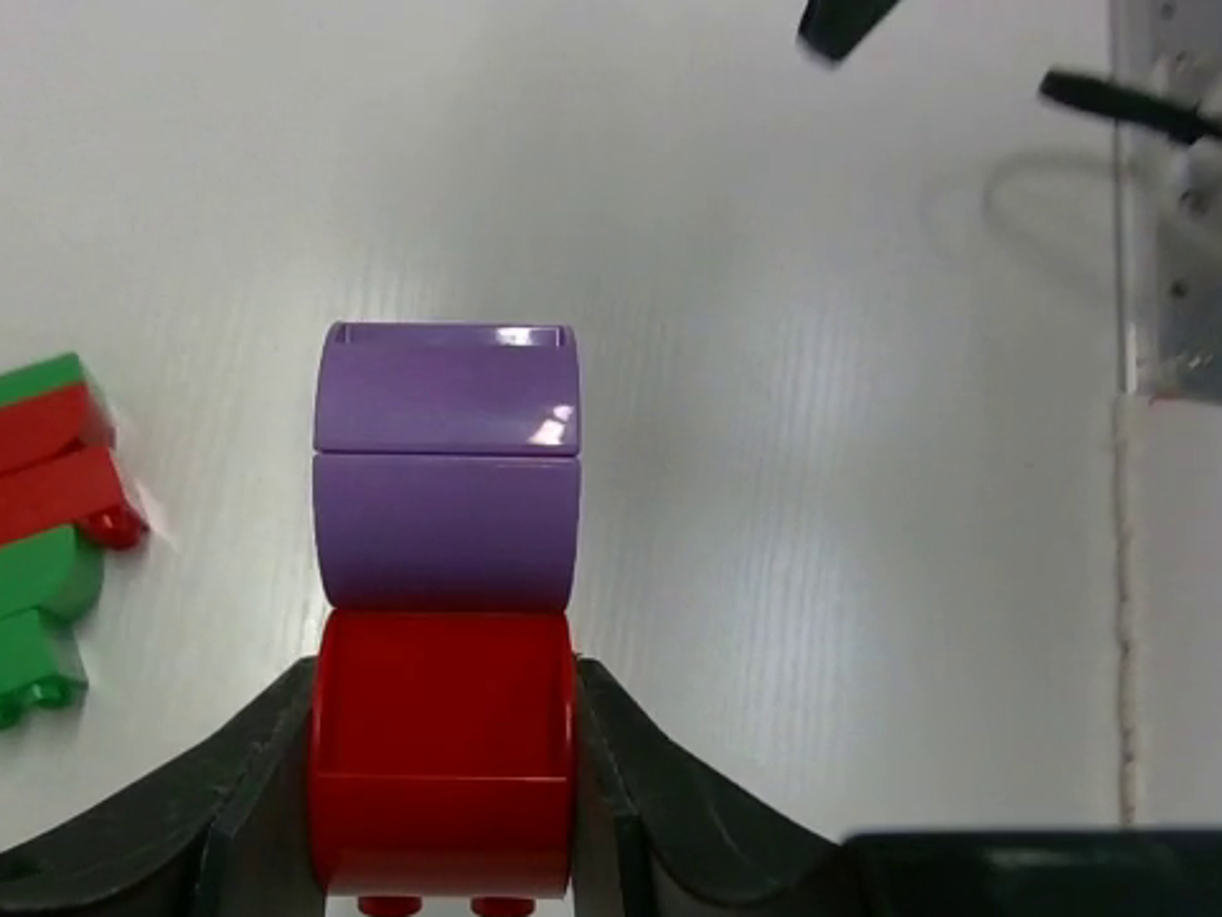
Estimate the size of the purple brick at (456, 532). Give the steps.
Actual span ≈ 3.2 cm
Endpoints: (315, 530), (574, 534)
Span in pixels = √((574 - 315)² + (534 - 530)²) = 259 px
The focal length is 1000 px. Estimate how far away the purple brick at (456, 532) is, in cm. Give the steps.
Depth = focal length · actual span / span in pixels = 1000 · 3.2 / 259 = 12.4 cm
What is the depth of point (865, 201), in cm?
35.8
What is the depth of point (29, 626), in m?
0.27
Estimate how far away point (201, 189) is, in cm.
33.1
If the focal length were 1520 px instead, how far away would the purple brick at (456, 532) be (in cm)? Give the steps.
Depth = focal length · actual span / span in pixels = 1520 · 3.2 / 259 = 18.8 cm
